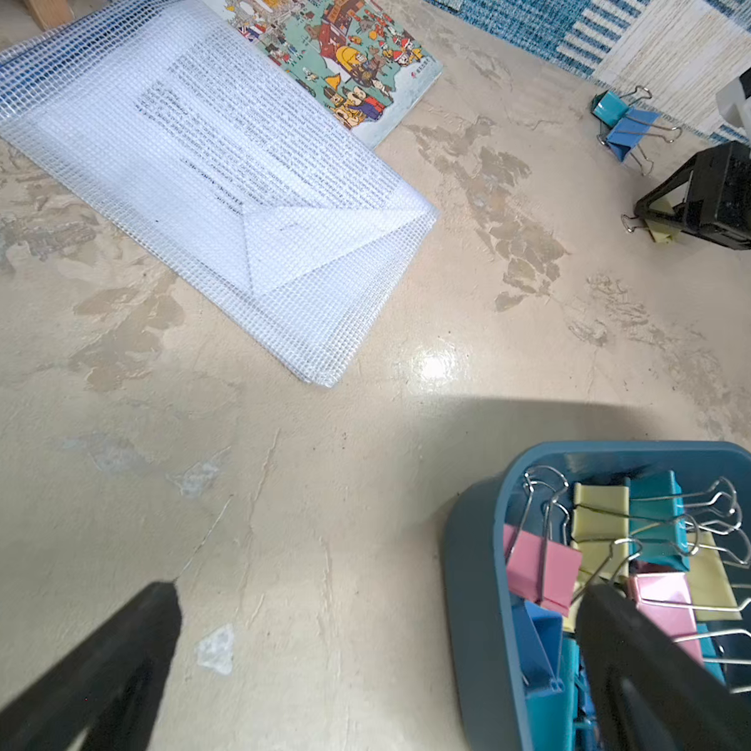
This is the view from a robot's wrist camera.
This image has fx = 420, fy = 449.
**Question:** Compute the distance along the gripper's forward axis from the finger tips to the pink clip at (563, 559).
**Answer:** 0.089 m

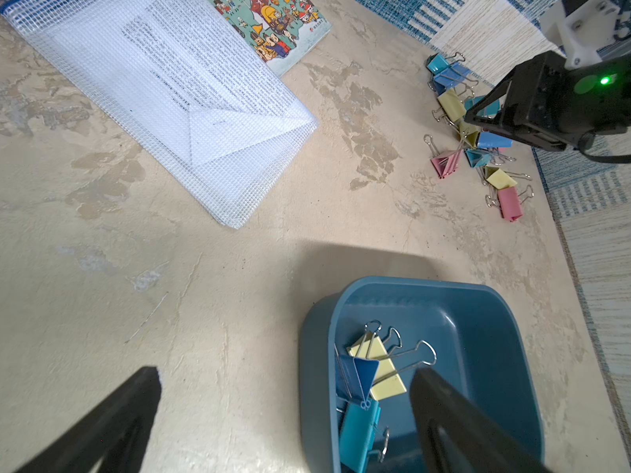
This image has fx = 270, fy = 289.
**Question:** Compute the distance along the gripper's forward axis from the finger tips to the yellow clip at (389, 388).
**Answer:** 0.091 m

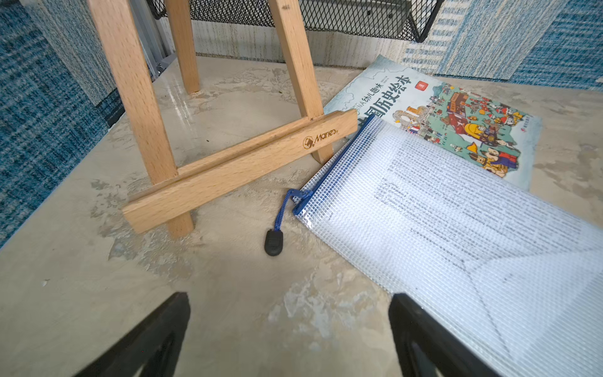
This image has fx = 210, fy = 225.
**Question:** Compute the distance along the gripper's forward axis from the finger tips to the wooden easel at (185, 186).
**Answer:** 0.057 m

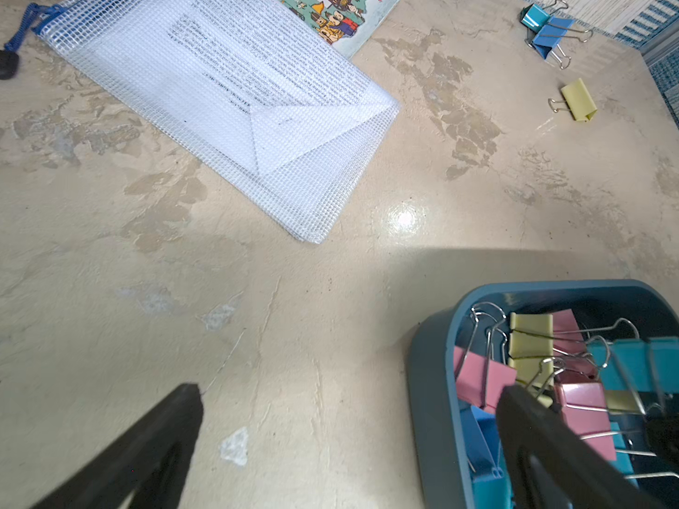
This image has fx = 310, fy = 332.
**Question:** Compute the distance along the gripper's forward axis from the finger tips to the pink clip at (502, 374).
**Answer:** 0.079 m

